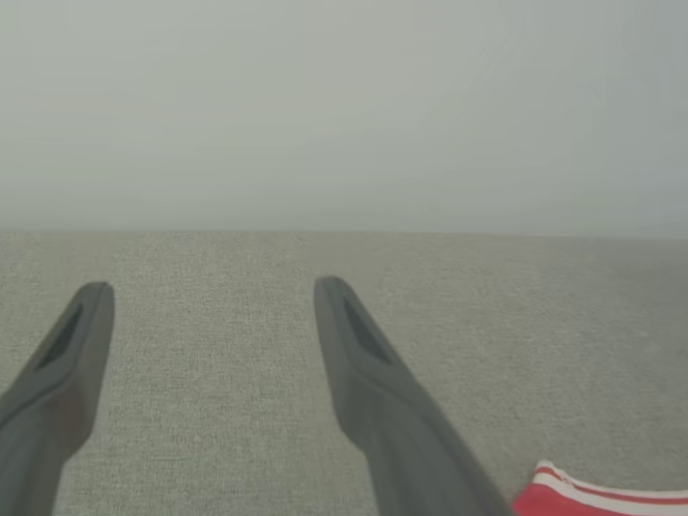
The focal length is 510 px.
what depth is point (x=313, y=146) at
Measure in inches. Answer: 22.3 in
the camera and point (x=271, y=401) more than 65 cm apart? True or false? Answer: False
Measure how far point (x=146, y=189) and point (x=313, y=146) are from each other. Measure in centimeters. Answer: 19.2 cm
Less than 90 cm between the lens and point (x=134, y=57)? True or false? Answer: True
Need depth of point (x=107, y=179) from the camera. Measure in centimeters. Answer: 52.5 cm
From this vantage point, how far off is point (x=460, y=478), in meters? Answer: 0.068 m
